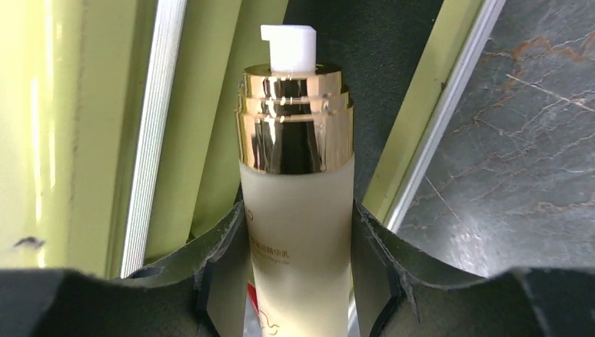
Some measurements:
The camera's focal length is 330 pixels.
> the depth at pixel (582, 234), in cm?
16.2 centimeters
> Which is the closer of the two, pixel (67, 90) or pixel (204, 251)?
pixel (204, 251)
> which one closer to camera, pixel (338, 253) or pixel (505, 266)?
pixel (338, 253)
> Camera-to-pixel (290, 48) range, in cm?
10.2 centimeters
> Could you estimate how far pixel (306, 235) is from the camera, in cm?
11.6 centimeters
> Please give distance of pixel (505, 266) from pixel (306, 235). Measure in cm.
14.0 centimeters
> Using depth, how far is pixel (338, 253) from pixel (582, 234), in cm?
13.3 centimeters
